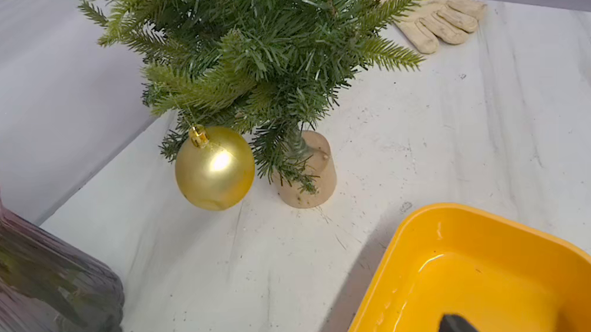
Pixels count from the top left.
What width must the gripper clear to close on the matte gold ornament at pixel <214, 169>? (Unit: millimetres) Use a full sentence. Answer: To grasp the matte gold ornament at pixel <214, 169>, the gripper must open about 55 millimetres.
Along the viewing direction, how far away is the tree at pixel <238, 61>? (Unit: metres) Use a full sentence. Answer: The z-distance from the camera to the tree at pixel <238, 61> is 0.273 metres.
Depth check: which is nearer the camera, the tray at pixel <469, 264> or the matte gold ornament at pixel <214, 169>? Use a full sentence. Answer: Between the tray at pixel <469, 264> and the matte gold ornament at pixel <214, 169>, the one that comes first in depth is the matte gold ornament.
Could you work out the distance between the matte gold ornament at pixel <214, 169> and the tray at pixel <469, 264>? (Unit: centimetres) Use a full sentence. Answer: The straight-line distance between the matte gold ornament at pixel <214, 169> and the tray at pixel <469, 264> is 27.1 centimetres.
